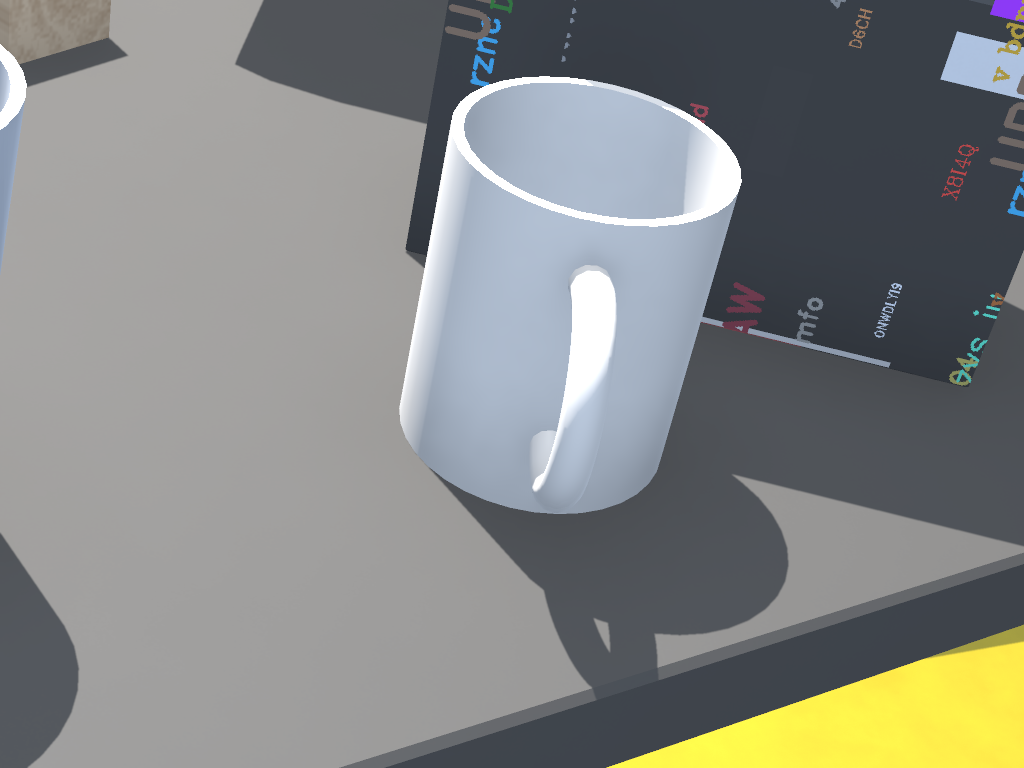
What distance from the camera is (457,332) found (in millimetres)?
436

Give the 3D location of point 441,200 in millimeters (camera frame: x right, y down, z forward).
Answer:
(-17, -44, 434)

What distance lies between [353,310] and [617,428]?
4.01 inches

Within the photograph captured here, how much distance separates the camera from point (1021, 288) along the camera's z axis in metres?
0.590

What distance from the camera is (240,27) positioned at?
64.0 centimetres

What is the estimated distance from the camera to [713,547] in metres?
0.455

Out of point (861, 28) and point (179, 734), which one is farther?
point (861, 28)

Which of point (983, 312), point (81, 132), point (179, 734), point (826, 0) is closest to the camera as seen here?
point (179, 734)

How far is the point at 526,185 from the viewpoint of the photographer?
0.474m

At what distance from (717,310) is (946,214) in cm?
7.1

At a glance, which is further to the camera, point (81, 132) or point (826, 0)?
point (81, 132)

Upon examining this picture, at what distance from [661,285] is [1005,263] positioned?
138mm

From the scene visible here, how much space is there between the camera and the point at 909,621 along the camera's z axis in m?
0.462

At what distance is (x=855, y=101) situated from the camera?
0.491 meters

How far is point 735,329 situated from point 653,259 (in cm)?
12.8

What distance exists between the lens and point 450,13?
19.52 inches

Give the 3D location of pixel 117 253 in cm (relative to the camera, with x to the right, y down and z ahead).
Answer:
(-11.0, -3.7, 51.2)

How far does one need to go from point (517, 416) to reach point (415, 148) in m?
0.179

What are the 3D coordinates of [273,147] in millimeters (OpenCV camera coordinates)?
(-75, -74, 576)

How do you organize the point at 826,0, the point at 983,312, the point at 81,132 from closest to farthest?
1. the point at 826,0
2. the point at 983,312
3. the point at 81,132

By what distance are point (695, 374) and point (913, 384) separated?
6.7cm

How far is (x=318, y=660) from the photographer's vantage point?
399 mm

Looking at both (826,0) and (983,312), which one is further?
(983,312)
